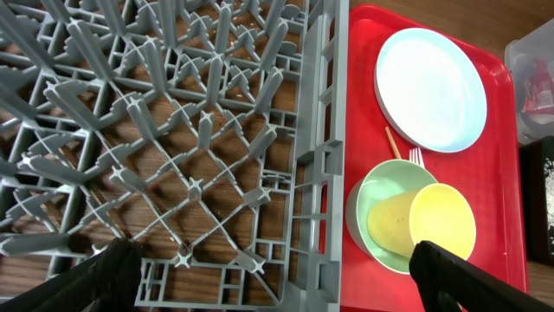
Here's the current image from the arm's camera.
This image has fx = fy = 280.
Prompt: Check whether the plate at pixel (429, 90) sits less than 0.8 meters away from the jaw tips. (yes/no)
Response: yes

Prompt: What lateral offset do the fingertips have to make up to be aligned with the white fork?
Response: right by 0.180 meters

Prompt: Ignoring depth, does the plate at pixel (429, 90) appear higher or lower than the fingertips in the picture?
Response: higher

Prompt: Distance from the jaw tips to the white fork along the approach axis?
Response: about 0.261 meters

